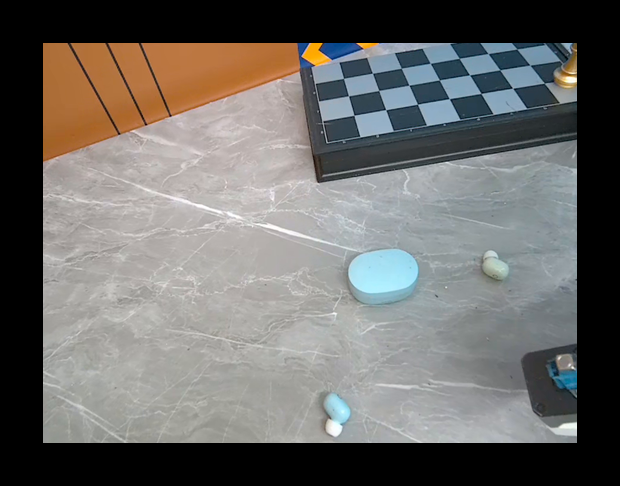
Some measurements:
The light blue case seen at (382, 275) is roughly 5.9 cm across.
